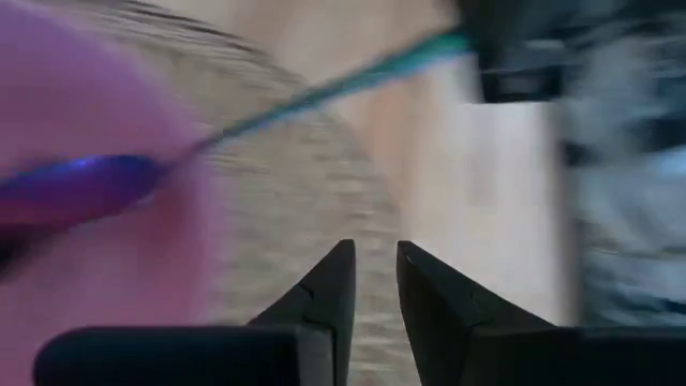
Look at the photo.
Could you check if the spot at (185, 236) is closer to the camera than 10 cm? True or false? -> false
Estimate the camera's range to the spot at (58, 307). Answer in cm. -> 15.6
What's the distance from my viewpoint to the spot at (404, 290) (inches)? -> 3.7
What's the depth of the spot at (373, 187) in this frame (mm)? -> 311
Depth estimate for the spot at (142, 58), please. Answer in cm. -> 21.3
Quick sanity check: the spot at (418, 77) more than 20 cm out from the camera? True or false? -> true
